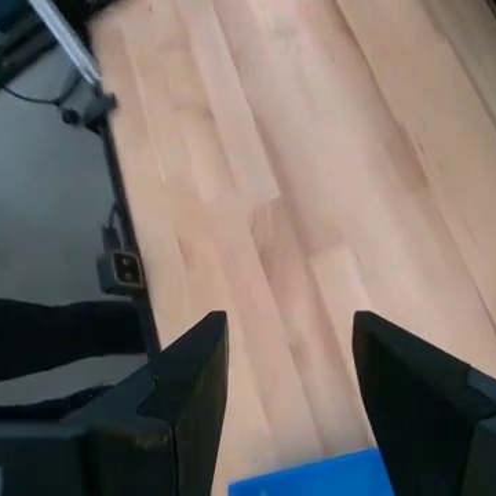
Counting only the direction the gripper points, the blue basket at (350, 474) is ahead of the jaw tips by 21.2 cm.
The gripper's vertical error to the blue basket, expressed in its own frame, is 27.8 cm down.
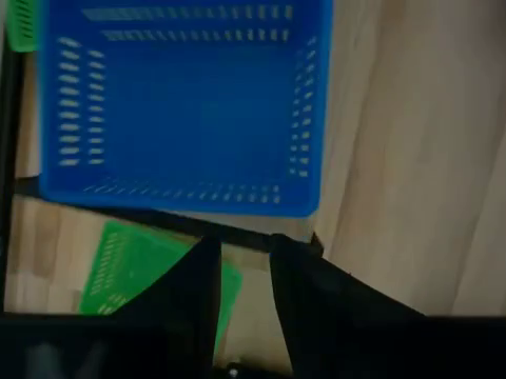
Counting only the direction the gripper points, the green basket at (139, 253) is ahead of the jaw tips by 25.0 cm.
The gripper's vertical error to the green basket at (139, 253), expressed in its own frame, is 14.5 cm down.
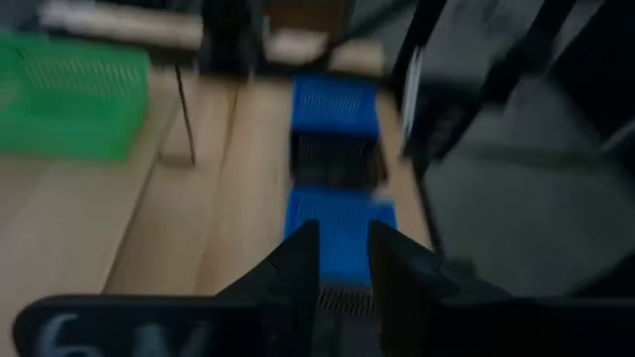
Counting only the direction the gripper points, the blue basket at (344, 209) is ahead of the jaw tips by 33.2 cm.
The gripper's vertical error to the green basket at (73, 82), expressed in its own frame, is 3.8 cm up.
